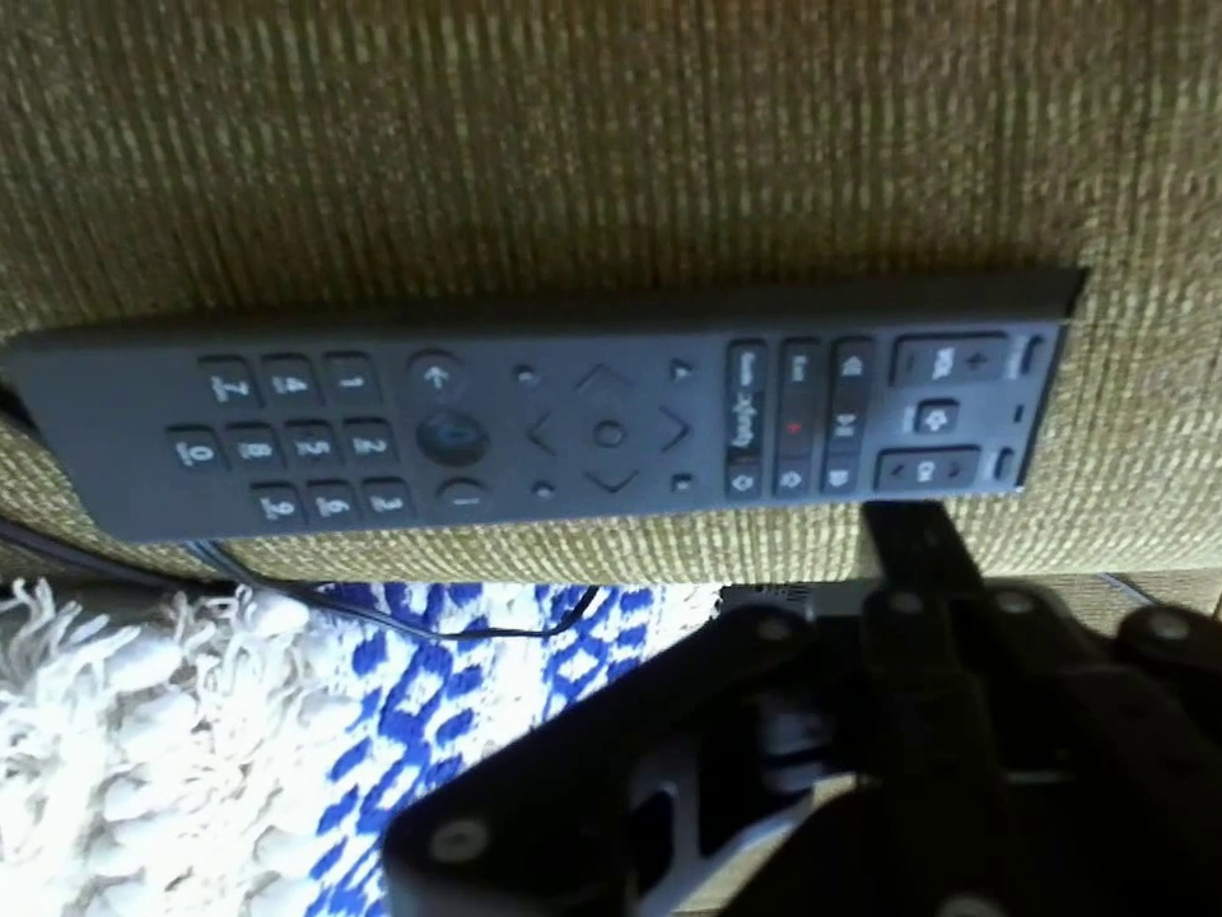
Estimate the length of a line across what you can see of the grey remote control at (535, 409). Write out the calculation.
Actual size ~ 16.9 cm
Opposite edges: (46, 438), (1049, 380)
Size in the image = sqrt((1049 - 46)**2 + (438 - 380)**2) = 1005 px
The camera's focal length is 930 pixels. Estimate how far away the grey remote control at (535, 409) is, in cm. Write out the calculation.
Distance from the camera = focal length * actual size / size in the image = 930 * 16.9 / 1005 = 15.6 cm
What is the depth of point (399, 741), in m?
0.33
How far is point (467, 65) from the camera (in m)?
0.15
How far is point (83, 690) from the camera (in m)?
0.21
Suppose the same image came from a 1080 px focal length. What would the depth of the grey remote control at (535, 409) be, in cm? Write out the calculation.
Distance from the camera = focal length * actual size / size in the image = 1080 * 16.9 / 1005 = 18.2 cm
